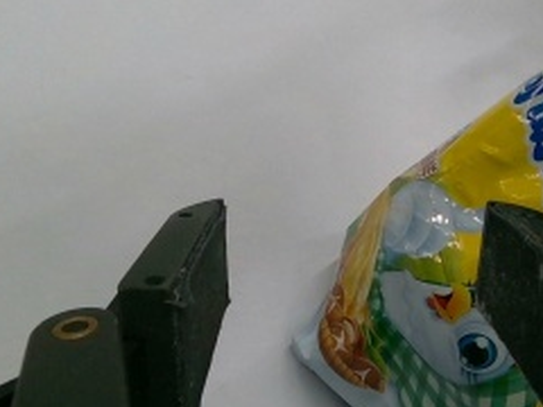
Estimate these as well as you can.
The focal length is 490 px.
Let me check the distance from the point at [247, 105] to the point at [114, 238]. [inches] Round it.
Best guess: 4 inches.
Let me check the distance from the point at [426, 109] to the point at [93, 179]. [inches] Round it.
Best guess: 7 inches.
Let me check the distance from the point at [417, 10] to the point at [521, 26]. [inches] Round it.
Best guess: 4 inches.
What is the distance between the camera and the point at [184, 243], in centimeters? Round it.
It's roughly 9 centimeters from the lens.
